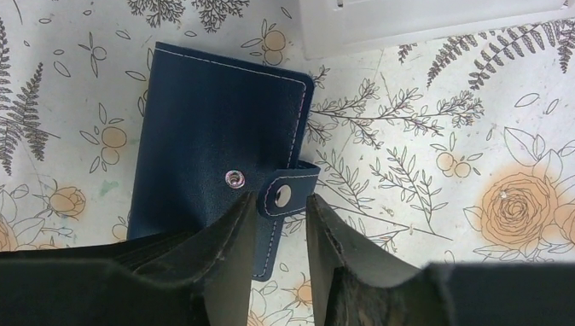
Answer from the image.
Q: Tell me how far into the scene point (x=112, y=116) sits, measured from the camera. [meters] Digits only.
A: 0.18
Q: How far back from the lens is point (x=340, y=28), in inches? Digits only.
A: 5
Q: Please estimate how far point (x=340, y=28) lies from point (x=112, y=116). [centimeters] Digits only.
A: 12
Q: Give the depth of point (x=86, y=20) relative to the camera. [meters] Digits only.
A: 0.17
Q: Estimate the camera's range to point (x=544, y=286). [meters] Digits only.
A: 0.03
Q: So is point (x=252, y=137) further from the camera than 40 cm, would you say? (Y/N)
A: N
